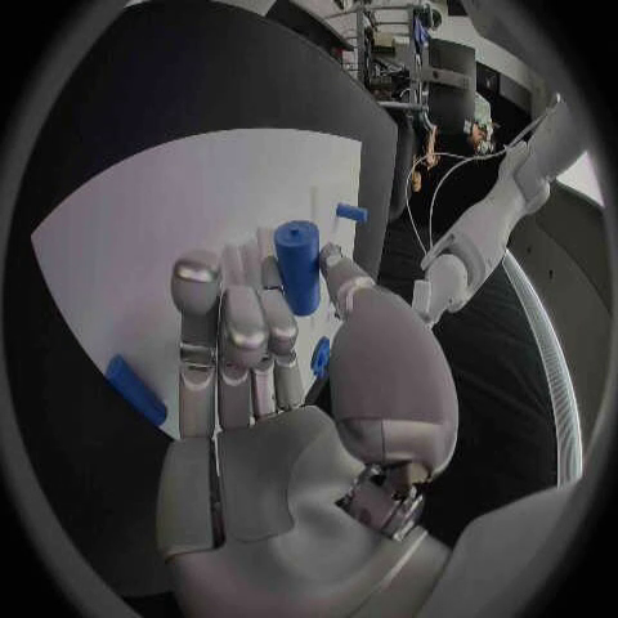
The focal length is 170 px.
Input: The point at 174,174 nearer to the lens than the small blue peg @ 350,211?
Output: yep
Input: When you look at this picture and think about how far things are from the camera, which would you say is nearer, the point at 161,371 or the point at 402,200? Answer in a sentence.
Output: Comparing the point at 161,371 and the point at 402,200, the smaller distance from the camera belongs to the point at 161,371.
Input: Does the point at 323,186 appear closer to the camera than the point at 272,124 in this picture?
Output: nope
Input: What is the distance between the camera and the point at 223,153? Give it in millimetres. Answer in a sentence.
Output: The z-distance from the camera to the point at 223,153 is 93 millimeters.
Input: Distance of the point at 147,303 from the lens? Give it in millimetres. Answer in a sentence.
Output: Measured from the camera, the point at 147,303 is 81 millimeters away.
Input: Work out how far the small blue peg @ 350,211 is from the point at 174,174. Give it in millimetres. Answer in a sentence.
Output: The direct distance between the small blue peg @ 350,211 and the point at 174,174 works out to 204 millimeters.
